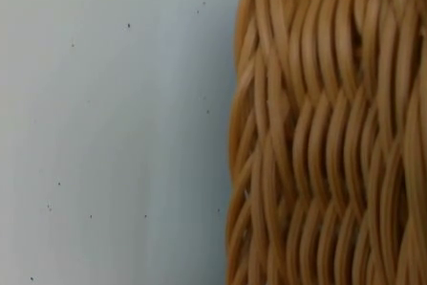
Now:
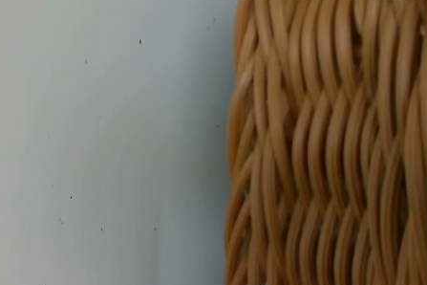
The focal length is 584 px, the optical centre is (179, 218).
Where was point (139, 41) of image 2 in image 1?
[132, 28]
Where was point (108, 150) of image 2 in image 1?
[101, 139]
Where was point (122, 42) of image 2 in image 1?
[114, 29]
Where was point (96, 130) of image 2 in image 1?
[89, 119]
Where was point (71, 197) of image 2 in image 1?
[63, 187]
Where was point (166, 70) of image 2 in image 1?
[159, 58]
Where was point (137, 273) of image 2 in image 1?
[130, 263]
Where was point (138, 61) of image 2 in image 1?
[131, 49]
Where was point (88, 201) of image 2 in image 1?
[80, 191]
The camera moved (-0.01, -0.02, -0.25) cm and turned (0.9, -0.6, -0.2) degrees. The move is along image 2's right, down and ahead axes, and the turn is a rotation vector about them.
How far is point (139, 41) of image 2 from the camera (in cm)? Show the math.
Match in image 1: (132, 28)
Lens distortion: small
Without the rotation = (132, 28) rotated by (-0.9, 0.6, 0.2) degrees = (139, 38)
Shift in y = 38 - 41 = -3 px, too small to triangulate
Depth by eye ≈ 22.2 cm
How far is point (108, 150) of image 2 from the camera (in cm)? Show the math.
Match in image 1: (101, 139)
Lens distortion: small
Without the rotation = (101, 139) rotated by (-0.9, 0.6, 0.2) degrees = (108, 148)
Shift in y = 148 - 150 = -2 px, too small to triangulate
Depth by eye ≈ 22.1 cm
